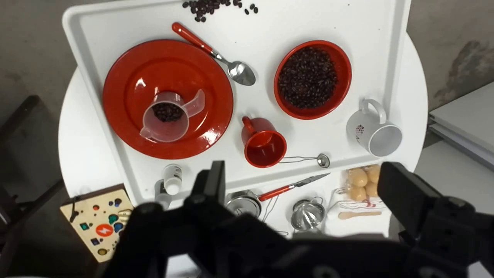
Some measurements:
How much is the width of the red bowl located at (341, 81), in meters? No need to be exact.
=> My estimate is 0.16 meters.
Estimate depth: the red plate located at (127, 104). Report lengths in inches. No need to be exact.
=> 23 inches from the camera.
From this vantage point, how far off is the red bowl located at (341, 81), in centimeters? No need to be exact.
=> I'd estimate 60 centimeters.
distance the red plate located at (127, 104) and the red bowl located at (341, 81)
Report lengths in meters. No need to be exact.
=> Close to 0.45 meters.
